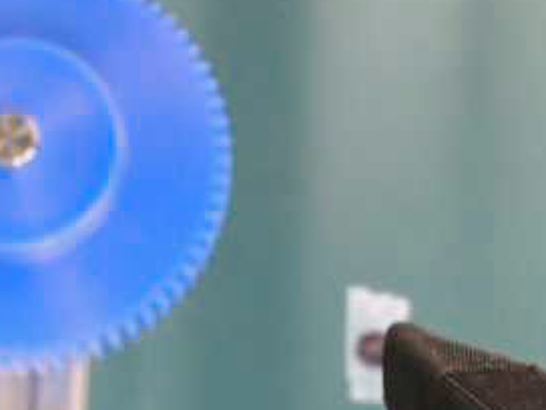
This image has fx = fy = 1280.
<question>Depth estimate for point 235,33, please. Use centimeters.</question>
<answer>The distance between the camera and point 235,33 comes out to 40.3 cm.</answer>
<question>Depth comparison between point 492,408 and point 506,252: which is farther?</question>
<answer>Of point 492,408 and point 506,252, the camera is farther from point 506,252.</answer>
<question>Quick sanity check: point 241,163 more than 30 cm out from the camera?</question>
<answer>Yes</answer>
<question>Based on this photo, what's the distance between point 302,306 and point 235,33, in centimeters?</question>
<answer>Point 302,306 and point 235,33 sit about 9.1 cm from each other.</answer>
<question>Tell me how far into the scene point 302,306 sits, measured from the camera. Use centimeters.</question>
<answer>The estimated depth of point 302,306 from the camera is 36.9 cm.</answer>
